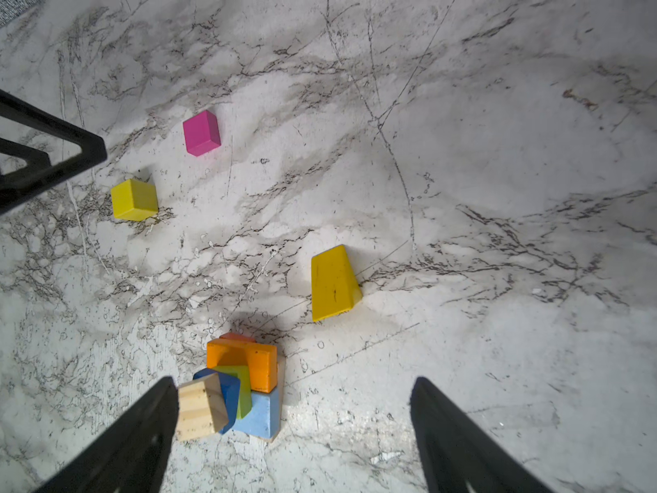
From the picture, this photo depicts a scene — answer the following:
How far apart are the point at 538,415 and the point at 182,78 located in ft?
1.285

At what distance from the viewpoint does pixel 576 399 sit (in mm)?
181

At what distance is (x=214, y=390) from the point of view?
0.170 m

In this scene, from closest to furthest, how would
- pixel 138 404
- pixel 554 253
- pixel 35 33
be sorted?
pixel 138 404 → pixel 554 253 → pixel 35 33

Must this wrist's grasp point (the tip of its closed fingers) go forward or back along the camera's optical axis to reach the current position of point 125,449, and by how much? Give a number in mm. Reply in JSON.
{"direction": "back", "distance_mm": 32}

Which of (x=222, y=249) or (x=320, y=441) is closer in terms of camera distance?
(x=320, y=441)

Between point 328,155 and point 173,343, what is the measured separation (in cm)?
22.6

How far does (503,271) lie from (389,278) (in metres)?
0.069

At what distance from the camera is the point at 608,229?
0.178 metres

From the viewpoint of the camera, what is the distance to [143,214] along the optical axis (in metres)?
0.263

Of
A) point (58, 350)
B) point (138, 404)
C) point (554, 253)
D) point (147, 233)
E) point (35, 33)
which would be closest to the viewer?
point (138, 404)

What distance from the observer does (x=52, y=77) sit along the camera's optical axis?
0.332 metres

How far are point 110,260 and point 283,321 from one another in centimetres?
22.7

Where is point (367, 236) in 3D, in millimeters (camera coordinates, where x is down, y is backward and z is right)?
(-7, -214, 28)

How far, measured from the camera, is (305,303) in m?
0.226

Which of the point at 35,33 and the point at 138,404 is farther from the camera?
the point at 35,33

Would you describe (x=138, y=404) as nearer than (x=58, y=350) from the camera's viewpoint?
Yes

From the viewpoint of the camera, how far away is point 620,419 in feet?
0.577

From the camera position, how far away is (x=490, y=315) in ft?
0.632

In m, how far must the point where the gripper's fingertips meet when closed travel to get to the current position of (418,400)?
0.042

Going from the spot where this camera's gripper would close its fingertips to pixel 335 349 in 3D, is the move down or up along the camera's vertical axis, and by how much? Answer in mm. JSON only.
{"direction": "down", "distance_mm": 27}

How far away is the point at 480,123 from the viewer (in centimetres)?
19.6

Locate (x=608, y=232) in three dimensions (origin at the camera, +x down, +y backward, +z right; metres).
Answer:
(-0.008, -0.178, 0.158)

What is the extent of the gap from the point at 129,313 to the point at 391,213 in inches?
11.37

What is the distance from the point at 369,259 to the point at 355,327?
0.050 m

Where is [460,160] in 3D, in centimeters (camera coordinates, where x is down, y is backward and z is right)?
(-5.5, -19.8, 8.9)

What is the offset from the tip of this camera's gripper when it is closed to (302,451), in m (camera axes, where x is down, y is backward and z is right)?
(0.106, -0.129, -0.010)
